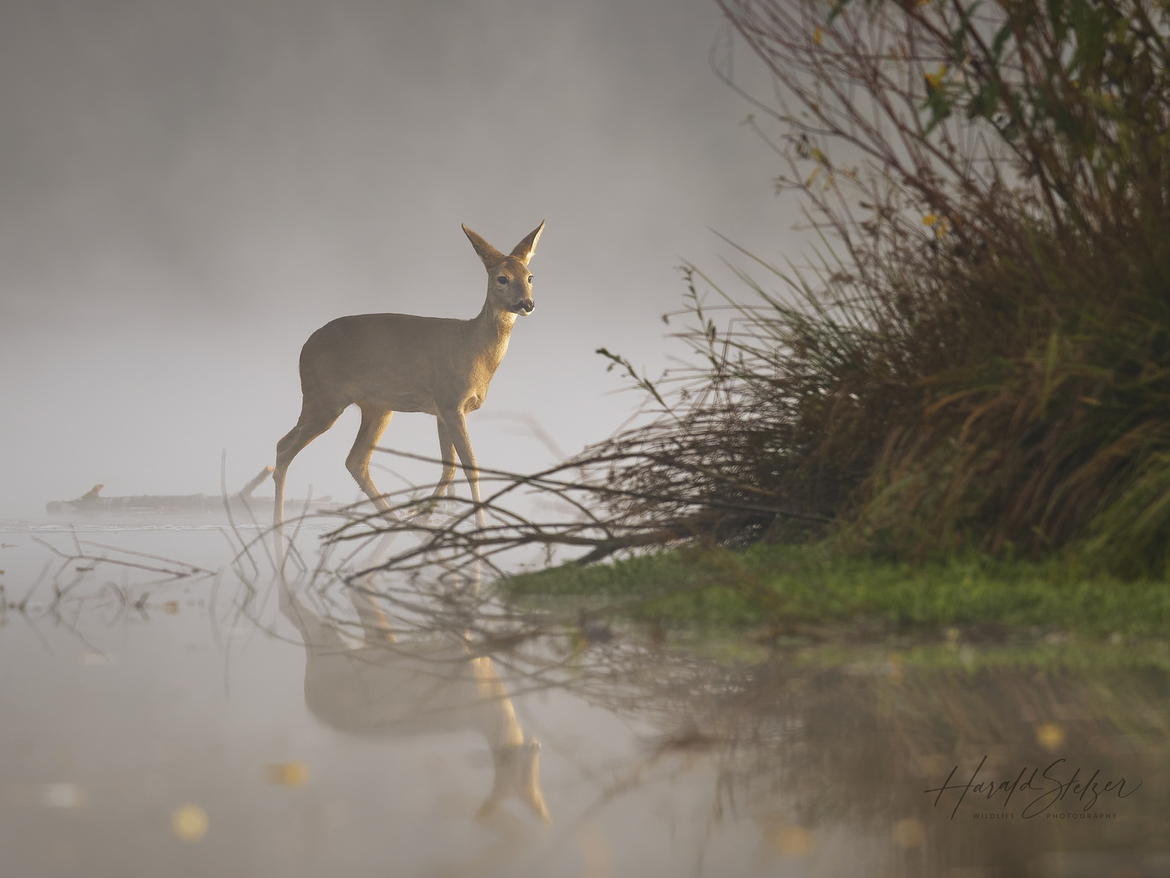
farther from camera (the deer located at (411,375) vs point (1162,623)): The deer located at (411,375).
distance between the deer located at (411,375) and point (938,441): 2.30 m.
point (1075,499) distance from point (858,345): 0.54 m.
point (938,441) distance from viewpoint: 2.66 m.
